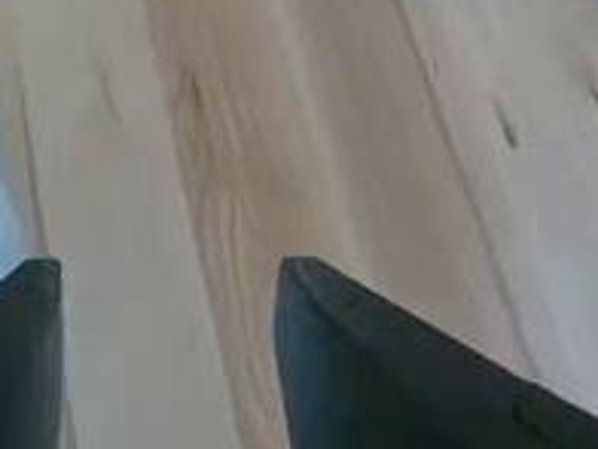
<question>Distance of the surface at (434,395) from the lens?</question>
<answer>7.8 centimetres</answer>
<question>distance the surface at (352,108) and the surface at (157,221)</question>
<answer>6.7 centimetres</answer>
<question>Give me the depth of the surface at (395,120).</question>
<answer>30.3 centimetres</answer>
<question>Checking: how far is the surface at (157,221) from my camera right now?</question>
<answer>29.4 centimetres</answer>
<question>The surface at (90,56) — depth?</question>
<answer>31.1 centimetres</answer>
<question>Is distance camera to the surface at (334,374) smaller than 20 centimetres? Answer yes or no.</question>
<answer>yes</answer>
